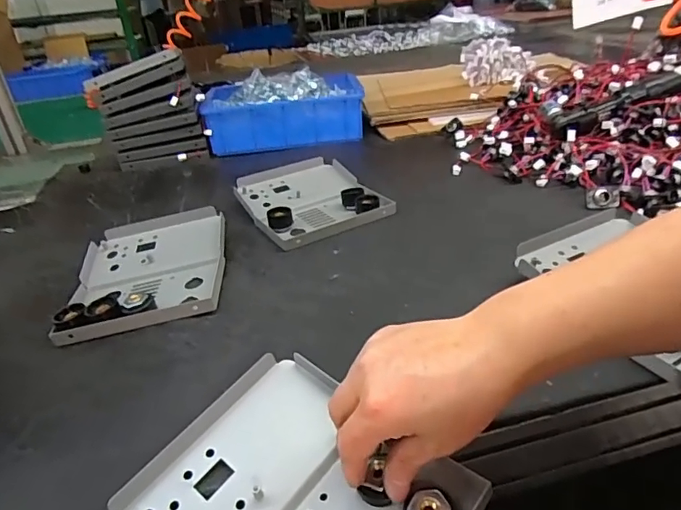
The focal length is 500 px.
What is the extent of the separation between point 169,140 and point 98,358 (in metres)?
0.559

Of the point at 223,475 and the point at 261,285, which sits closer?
the point at 223,475

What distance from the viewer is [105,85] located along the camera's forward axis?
889 millimetres

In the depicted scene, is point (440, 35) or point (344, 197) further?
point (440, 35)

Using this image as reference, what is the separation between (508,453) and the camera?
360mm

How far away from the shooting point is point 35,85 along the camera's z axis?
1.981 m

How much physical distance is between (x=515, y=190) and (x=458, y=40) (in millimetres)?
1480

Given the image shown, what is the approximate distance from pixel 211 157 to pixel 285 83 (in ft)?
0.654

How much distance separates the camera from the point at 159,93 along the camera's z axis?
0.884m

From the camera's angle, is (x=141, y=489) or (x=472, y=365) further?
(x=141, y=489)

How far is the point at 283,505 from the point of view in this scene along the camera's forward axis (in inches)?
11.90

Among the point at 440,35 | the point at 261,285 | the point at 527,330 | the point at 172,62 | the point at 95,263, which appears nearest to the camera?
the point at 527,330

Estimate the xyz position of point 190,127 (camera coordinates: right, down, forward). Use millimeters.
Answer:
(-268, -229, 901)

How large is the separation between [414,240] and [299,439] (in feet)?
0.986

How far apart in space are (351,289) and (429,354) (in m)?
0.234

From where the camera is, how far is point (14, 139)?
112.8cm

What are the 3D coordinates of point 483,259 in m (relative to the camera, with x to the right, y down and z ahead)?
(0.145, 0.005, 0.508)

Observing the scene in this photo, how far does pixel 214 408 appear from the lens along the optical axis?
1.128 feet

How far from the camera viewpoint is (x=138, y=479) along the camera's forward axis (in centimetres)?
31.0

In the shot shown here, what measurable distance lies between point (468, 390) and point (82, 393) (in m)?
0.320

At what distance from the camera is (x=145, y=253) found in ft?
1.905

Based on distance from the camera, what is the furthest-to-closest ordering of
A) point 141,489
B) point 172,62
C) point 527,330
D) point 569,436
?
point 172,62, point 569,436, point 141,489, point 527,330

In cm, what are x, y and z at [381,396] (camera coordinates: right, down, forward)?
(2.0, 7.0, 25.0)
